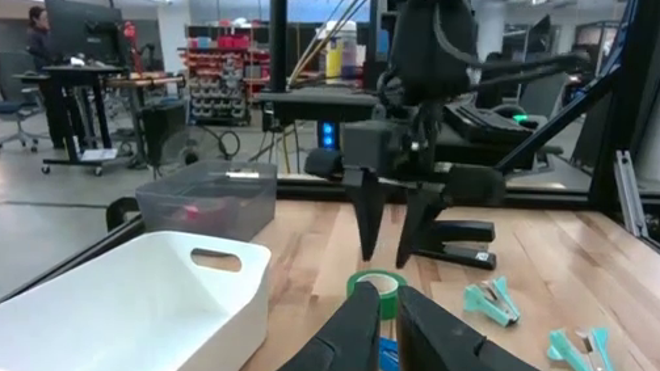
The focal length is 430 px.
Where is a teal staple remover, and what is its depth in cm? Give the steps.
Position in the image: (591, 365)
Edges: (553, 359), (608, 357)
Apparent size = √((608 - 553)² + (359 - 357)²) = 55 px
Physical size ≈ 4.6 cm
Depth = focal length · physical size / apparent size = 430 · 4.6 / 55 = 36.0 cm
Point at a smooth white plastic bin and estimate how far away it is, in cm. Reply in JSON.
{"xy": [144, 321], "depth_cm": 38.7}
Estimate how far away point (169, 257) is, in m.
0.41
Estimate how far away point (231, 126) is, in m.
3.87
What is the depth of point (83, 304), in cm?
33.8
